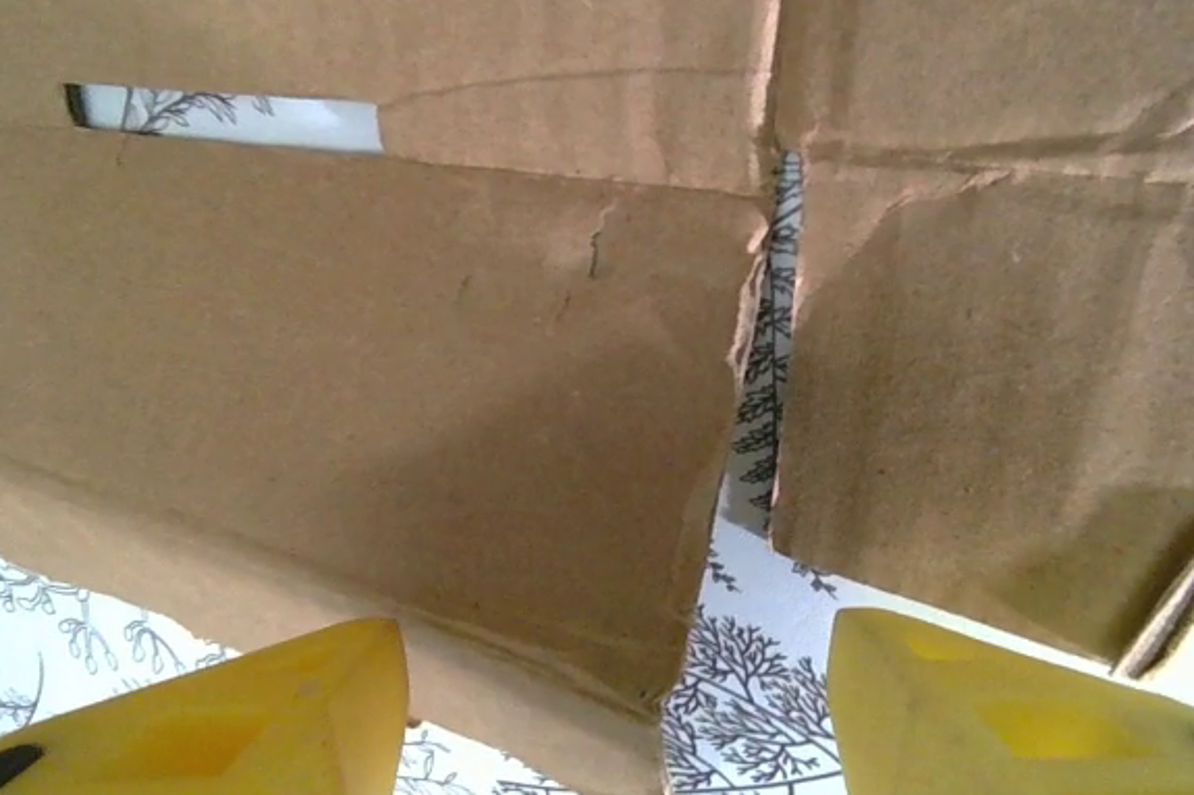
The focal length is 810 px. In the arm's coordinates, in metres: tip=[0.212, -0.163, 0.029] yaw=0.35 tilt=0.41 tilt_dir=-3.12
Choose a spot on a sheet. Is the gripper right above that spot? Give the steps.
Sheet: at (349, 337)
Going straight down, the gripper lands at: (618, 654)
Gap right in the image ≈ -0.041 m
Gap up in the image ≈ 0.032 m
Image right, in the arm's axes = (cos(yaw), sin(yaw)) = (cos(0.35), sin(0.35)) = (0.939, 0.343)
Image up, in the arm's axes = (-sin(yaw), cos(yaw)) = (-0.343, 0.939)
Move = gap right * image right + gap up * image up = -0.041 * (0.939, 0.343) + 0.032 * (-0.343, 0.939) = (-0.049, 0.016) m
Goal = tip + move = (0.212, -0.163) + (-0.049, 0.016) = (0.163, -0.147) m
Distance to move = sqrt((-0.049)^2 + 0.016^2) = 0.052 m
Lined up (within 0.02 m)? 0.052 >= 0.02, so no
